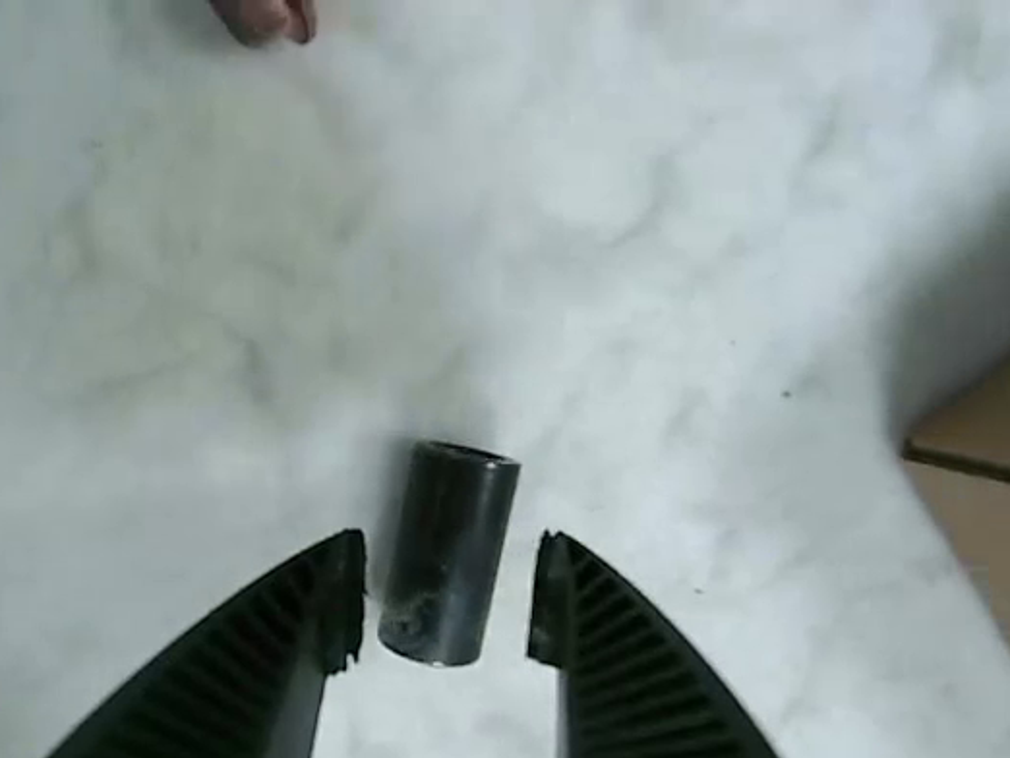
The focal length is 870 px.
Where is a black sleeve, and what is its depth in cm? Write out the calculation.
Location: (447, 548)
Opposite edges: (420, 663), (467, 447)
Apparent span = √((467 − 420)² + (663 − 447)²) = 221 px
True span ≈ 3.5 cm
Depth = focal length × true span ÷ apparent span = 870 × 3.5 ÷ 221 = 13.8 cm
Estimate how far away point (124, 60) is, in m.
0.131
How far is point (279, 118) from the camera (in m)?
0.135
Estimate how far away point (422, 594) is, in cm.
13.7
